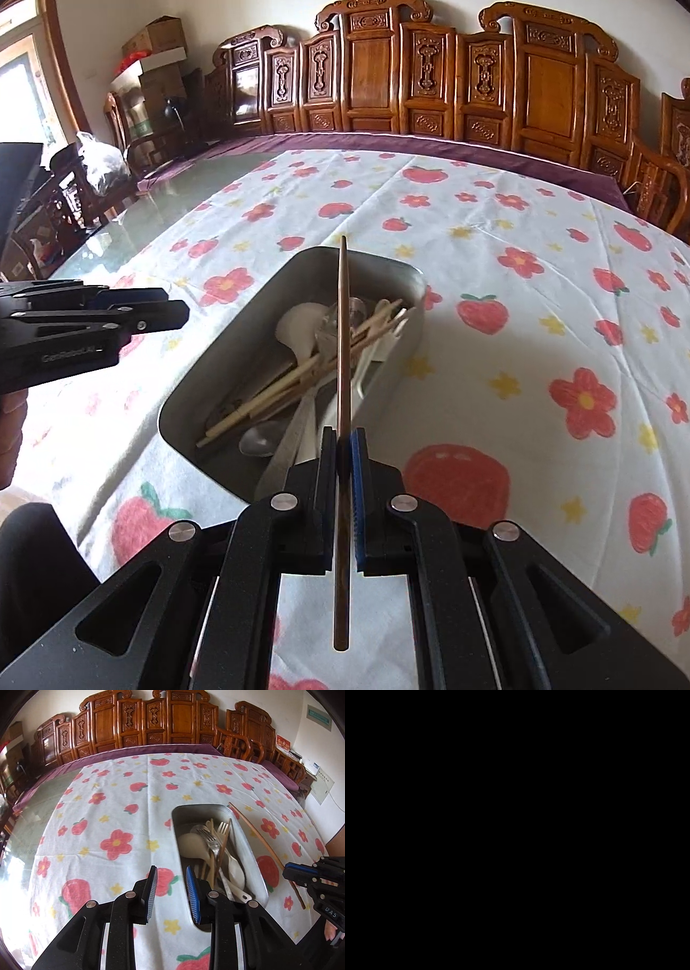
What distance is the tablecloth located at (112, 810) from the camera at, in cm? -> About 30.2cm.
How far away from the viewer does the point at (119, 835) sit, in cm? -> About 26.0cm.
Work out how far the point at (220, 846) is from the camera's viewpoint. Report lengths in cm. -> About 23.3cm.
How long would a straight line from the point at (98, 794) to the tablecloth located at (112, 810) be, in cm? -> About 10.5cm.
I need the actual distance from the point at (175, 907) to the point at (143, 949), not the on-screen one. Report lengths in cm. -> About 8.7cm.
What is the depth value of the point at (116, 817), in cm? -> About 28.9cm.
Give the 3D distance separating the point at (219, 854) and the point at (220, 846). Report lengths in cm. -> About 1.7cm.
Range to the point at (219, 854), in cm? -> About 22.2cm.
